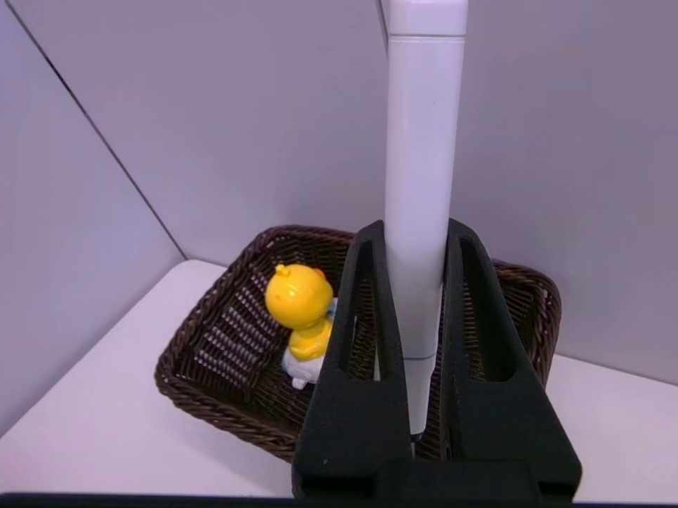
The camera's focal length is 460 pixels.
1. camera to the spot at (171,357) distance pls
I need it in centimeters.
roughly 39.8 centimetres
2. Looking at this photo, would you say the spot at (409,25) is nearer to the camera than the spot at (616,294)?
yes
3. Need depth of the spot at (379,102) from the camera. I need it in centimeters.
roughly 32.0 centimetres
4. Tell me the distance between the camera and the spot at (619,206). I need it in centimeters.
roughly 27.9 centimetres
